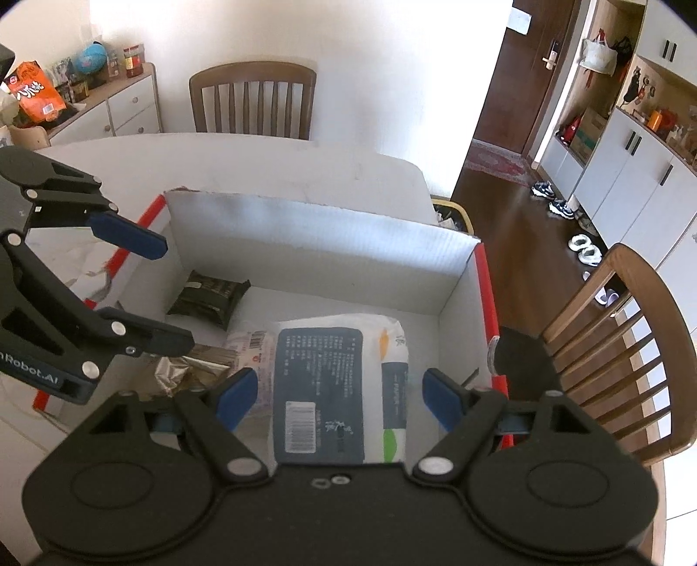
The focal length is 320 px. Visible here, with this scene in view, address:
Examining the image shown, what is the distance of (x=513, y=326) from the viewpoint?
1.29 metres

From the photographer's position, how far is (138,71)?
0.84 meters

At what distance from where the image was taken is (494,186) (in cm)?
201.3

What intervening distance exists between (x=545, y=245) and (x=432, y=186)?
3.186ft

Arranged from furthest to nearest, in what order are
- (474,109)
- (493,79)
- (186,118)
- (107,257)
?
1. (493,79)
2. (186,118)
3. (474,109)
4. (107,257)

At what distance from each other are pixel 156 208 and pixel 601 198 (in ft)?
7.63

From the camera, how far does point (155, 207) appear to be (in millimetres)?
236

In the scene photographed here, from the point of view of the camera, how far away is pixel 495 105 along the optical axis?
6.999 feet

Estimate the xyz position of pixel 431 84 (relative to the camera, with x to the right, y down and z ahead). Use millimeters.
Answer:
(310, -746, 918)

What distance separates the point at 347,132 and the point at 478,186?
1253mm

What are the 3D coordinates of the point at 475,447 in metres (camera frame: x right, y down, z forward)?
(0.029, 0.032, 0.061)

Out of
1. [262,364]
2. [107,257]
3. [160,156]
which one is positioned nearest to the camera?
[262,364]

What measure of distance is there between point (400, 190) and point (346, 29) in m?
0.80

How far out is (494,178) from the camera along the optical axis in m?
2.08

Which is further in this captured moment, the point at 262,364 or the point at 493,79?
the point at 493,79

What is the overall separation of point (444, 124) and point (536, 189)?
1.48 metres

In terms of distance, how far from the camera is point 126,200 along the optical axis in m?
0.40

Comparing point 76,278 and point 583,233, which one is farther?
point 583,233

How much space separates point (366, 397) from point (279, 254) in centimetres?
15.1

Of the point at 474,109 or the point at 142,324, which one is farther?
the point at 474,109

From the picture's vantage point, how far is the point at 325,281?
30.8 cm

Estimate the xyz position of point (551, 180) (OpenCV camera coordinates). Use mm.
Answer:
(1714, -979, 2124)

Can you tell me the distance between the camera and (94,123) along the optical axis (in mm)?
701
